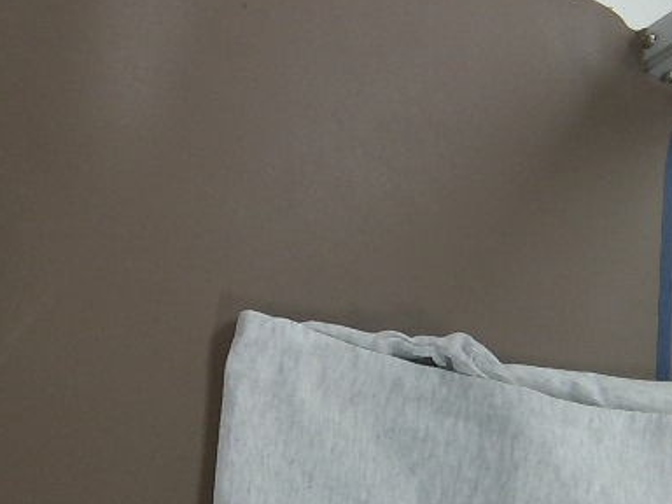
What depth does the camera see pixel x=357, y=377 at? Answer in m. Estimated at 0.357 m.
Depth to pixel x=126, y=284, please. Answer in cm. Approximately 32.5 cm.
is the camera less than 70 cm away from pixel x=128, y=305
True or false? true
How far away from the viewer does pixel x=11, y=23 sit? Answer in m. 0.336 m from the camera.
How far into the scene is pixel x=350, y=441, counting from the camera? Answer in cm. Its depth is about 34.7 cm.
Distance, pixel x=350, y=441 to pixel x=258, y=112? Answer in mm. The distance is about 157 mm.
